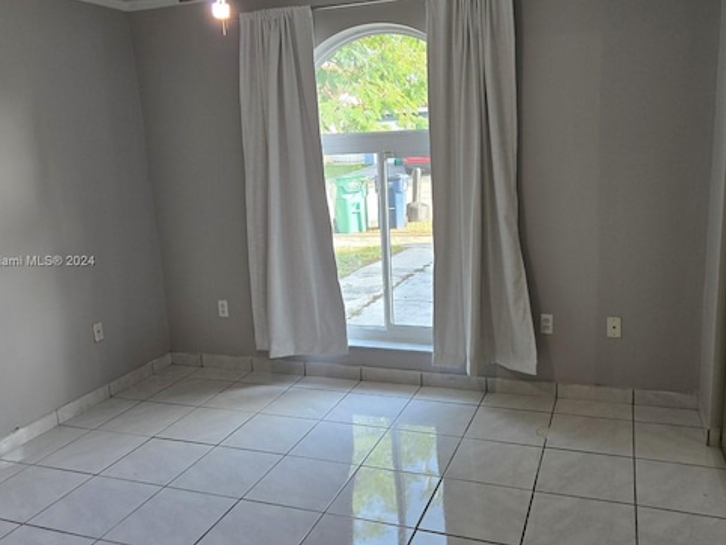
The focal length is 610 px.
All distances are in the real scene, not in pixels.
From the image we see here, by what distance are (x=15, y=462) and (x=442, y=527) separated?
2.13 m

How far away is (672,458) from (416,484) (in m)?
1.16

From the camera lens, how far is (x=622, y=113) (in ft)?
9.78

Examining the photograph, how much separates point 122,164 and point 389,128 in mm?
1679

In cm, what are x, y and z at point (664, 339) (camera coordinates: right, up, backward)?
(158, -35, -315)

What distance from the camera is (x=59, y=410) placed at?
3.50m

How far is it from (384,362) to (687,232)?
6.06 feet

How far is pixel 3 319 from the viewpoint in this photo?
317 cm

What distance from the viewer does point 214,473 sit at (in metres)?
2.85

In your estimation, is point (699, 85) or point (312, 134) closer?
point (699, 85)

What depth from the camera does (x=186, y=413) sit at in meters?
3.53

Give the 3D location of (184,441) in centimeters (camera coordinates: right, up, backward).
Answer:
(-91, -87, -318)

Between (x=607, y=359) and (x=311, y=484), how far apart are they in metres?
1.72

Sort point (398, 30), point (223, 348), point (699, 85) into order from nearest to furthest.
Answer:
point (699, 85) < point (398, 30) < point (223, 348)

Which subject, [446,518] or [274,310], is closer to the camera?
[446,518]

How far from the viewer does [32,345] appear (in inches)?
132

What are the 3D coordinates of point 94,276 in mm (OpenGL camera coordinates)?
(-1595, -21, -3686)

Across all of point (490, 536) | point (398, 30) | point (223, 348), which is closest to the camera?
point (490, 536)

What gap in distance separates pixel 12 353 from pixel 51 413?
44 cm

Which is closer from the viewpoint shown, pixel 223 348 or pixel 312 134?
pixel 312 134

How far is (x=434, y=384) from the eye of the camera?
367 centimetres

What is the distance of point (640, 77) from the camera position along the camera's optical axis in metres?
2.92

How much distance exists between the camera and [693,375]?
10.3ft
